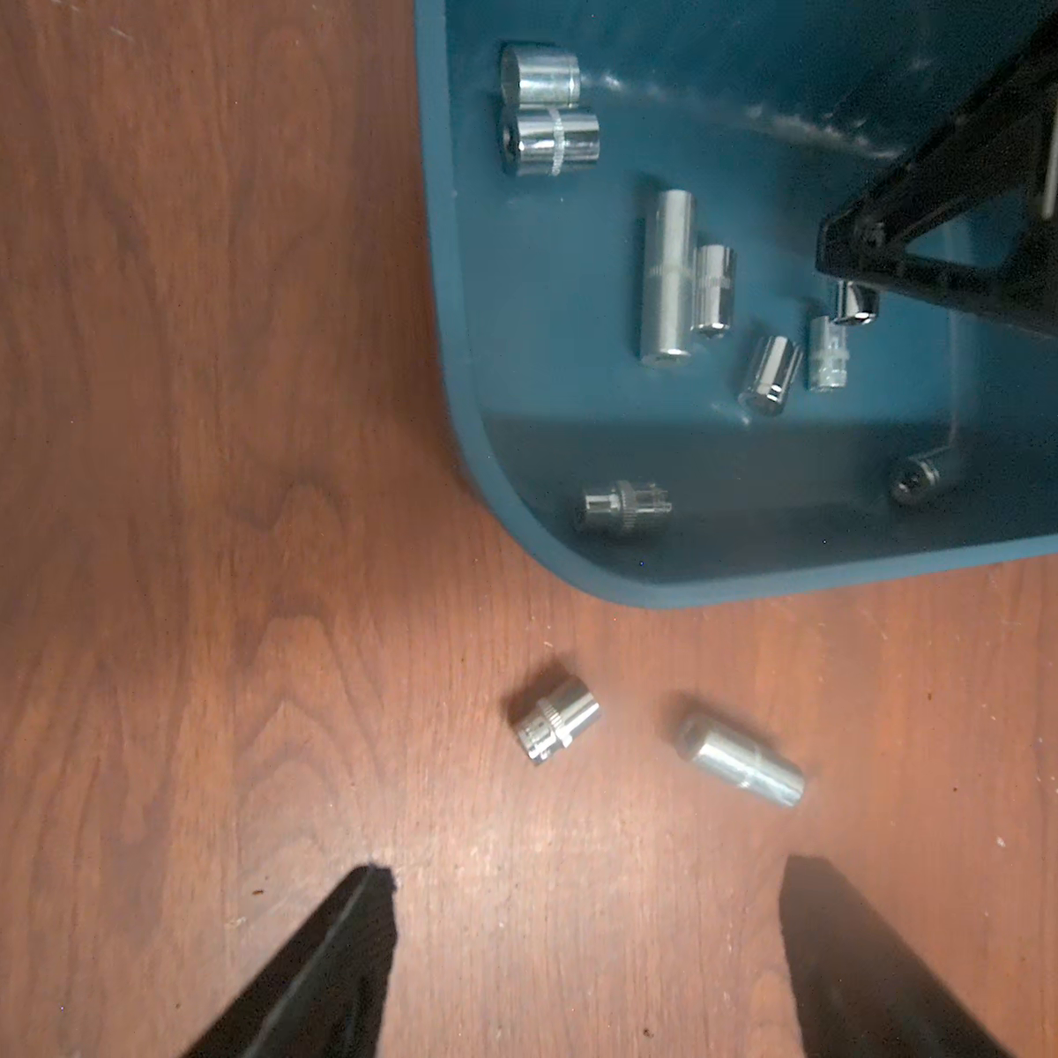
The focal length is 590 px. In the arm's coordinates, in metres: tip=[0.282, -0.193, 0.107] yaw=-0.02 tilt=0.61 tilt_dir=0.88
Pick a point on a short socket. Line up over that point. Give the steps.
Short socket: pixel (555, 723)
Spot straight below the gripper: (472, 712)
Error right in the picture: about 0.022 m
Error up in the picture: about -0.002 m
Picture right, in the arm's axes = (cos(yaw), sin(yaw)) = (cos(-0.02), sin(-0.02)) = (1.000, -0.020)
Picture up, in the arm's axes = (-sin(yaw), cos(yaw)) = (0.020, 1.000)
Move = error right * picture right + error up * picture up = 0.022 * (1.000, -0.020) + (-0.002) * (0.020, 1.000) = (0.022, -0.002) m
New position = tip + move = (0.282, -0.193) + (0.022, -0.002) = (0.304, -0.195) m
Distance to move = sqrt(0.022^2 + (-0.002)^2) = 0.022 m
Already lined up (within 0.02 m)? 0.022 >= 0.02, so no
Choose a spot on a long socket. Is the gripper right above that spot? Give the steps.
Long socket: pixel (743, 759)
Spot straight below the gripper: (472, 712)
Error right in the picture: about 0.089 m
Error up in the picture: about -0.021 m
Picture right, in the arm's axes = (cos(yaw), sin(yaw)) = (cos(-0.02), sin(-0.02)) = (1.000, -0.020)
Picture up, in the arm's axes = (-sin(yaw), cos(yaw)) = (0.020, 1.000)
Move = error right * picture right + error up * picture up = 0.089 * (1.000, -0.020) + (-0.021) * (0.020, 1.000) = (0.089, -0.023) m
New position = tip + move = (0.282, -0.193) + (0.089, -0.023) = (0.371, -0.216) m
Distance to move = sqrt(0.089^2 + (-0.023)^2) = 0.092 m
Lined up (within 0.02 m)? 0.092 >= 0.02, so no
